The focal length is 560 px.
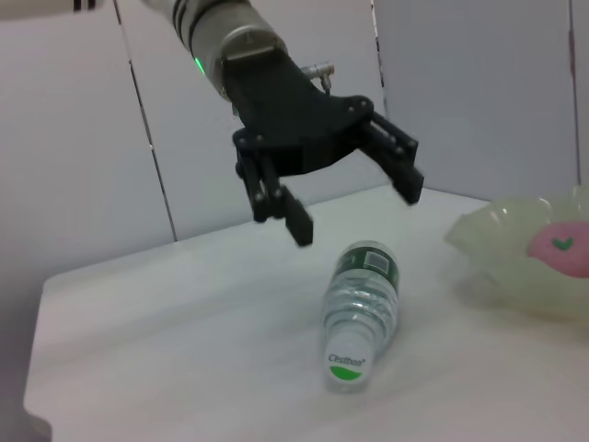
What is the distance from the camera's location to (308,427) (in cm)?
36.5

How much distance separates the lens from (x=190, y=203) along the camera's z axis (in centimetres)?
89.5

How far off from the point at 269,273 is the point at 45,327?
25.5cm

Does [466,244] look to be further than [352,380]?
Yes

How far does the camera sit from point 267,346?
1.586ft

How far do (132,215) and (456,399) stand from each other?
2.071 ft

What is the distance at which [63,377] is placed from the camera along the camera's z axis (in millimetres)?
499

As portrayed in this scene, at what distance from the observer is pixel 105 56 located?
80.6 centimetres

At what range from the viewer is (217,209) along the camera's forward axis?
913 millimetres

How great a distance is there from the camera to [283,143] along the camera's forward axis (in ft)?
1.082

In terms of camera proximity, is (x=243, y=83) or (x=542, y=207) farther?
(x=542, y=207)

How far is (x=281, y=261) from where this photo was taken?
0.699 m

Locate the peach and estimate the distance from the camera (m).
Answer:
[560,246], 0.475 m

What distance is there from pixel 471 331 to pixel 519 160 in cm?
34.4

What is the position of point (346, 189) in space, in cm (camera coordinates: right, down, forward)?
(8.1, -5.9, 98.5)

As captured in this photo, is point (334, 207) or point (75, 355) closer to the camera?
point (75, 355)

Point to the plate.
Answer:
(502, 261)

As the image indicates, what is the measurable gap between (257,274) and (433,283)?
216mm

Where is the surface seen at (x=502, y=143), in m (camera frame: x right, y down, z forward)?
(0.263, -0.103, 0.733)
